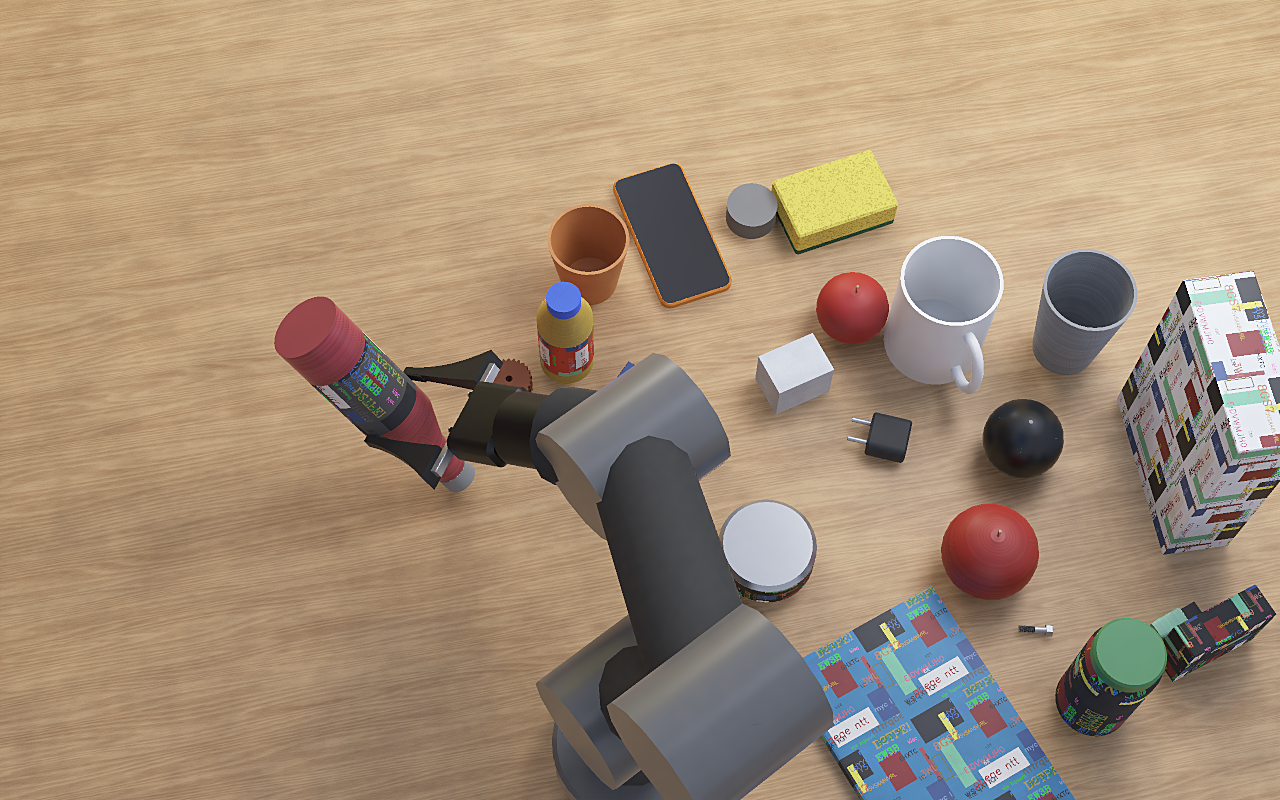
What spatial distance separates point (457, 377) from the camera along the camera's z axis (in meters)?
1.522

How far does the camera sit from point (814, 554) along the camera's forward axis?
158.8 cm

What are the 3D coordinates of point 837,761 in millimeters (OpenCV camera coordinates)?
(164, 300, 1540)

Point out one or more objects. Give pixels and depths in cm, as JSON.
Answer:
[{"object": "cylinder", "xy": [751, 211], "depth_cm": 174.6}, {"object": "cup", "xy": [1085, 302], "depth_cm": 168.9}]

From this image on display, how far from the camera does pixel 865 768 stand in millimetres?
1528

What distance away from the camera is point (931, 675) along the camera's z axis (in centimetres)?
156.3

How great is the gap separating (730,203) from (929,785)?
0.572 meters

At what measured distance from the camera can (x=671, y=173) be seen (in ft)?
5.845

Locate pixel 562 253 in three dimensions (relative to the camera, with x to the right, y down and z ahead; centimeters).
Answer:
(-7.2, -13.6, 171.5)

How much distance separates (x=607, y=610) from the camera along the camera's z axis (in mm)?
1599

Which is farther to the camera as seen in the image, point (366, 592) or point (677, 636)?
point (366, 592)

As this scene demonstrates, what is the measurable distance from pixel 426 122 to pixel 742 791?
872mm

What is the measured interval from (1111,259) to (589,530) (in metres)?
0.517

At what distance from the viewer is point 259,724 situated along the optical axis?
1552 mm

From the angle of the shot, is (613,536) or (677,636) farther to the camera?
(613,536)

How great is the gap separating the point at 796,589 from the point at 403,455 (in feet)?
1.176

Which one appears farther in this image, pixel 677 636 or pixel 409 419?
pixel 409 419

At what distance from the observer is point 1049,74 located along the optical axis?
1.846 metres
